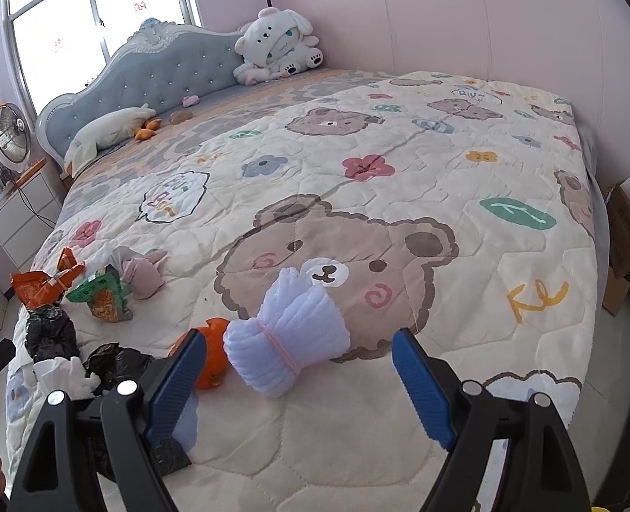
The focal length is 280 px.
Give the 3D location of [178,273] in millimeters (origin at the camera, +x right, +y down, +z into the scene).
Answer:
(-155, 20, 287)

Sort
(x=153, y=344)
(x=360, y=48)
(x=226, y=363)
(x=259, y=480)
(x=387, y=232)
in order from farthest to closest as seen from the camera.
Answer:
(x=360, y=48) → (x=387, y=232) → (x=153, y=344) → (x=226, y=363) → (x=259, y=480)

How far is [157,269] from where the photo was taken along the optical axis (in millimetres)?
298

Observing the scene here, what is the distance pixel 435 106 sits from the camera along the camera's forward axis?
67.2 centimetres

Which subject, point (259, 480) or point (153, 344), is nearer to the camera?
point (259, 480)

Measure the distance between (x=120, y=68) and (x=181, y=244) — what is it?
1.905 meters

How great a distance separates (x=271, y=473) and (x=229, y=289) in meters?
0.172

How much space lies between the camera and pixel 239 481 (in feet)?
0.418

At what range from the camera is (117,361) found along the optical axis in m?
0.164

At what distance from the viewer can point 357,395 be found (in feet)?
0.554

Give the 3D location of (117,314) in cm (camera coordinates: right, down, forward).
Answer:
(-21.0, 6.3, 23.6)

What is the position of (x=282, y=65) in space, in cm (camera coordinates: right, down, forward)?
(-21.9, -137.9, 164.8)

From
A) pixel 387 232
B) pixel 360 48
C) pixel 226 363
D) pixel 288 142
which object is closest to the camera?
pixel 226 363

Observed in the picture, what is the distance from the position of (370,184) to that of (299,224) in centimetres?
12.3

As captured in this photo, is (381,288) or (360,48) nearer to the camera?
(381,288)

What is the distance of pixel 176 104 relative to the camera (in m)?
1.565

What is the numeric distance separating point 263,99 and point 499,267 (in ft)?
4.148

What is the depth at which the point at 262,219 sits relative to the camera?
1.093 ft

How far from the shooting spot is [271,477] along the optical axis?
13.0cm

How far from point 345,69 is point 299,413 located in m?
1.997

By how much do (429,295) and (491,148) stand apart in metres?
0.398

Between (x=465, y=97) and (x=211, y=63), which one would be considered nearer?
(x=465, y=97)

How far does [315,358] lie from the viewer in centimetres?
16.7
